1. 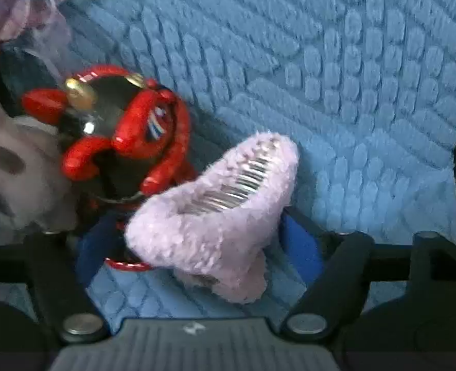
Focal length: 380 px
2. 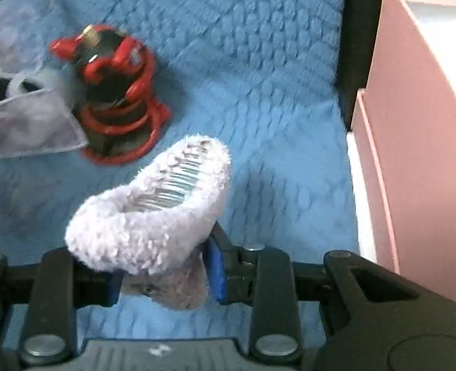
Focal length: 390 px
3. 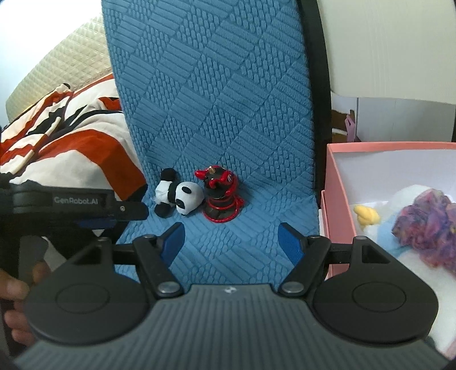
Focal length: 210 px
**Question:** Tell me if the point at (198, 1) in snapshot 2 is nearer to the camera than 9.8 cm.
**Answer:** No.

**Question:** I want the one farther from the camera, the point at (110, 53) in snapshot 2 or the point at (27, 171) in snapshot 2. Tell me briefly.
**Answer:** Farther: the point at (27, 171) in snapshot 2

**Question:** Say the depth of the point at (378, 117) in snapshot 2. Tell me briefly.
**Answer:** It's 21.7 cm away.

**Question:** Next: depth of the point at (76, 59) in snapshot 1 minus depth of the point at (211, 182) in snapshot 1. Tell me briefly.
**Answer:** 2.6 cm behind.

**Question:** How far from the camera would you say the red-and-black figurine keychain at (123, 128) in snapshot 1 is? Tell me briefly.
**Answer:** It's about 12.1 cm away.

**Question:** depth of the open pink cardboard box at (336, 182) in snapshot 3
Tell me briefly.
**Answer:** Around 20.8 cm.

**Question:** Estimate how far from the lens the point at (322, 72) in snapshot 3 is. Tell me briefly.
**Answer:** Looks like 22.6 cm.

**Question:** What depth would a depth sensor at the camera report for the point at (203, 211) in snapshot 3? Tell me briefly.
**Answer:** 35.8 cm, roughly.

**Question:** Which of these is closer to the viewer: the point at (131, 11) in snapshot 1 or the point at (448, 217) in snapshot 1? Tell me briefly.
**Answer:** The point at (131, 11) in snapshot 1, by the look of it.

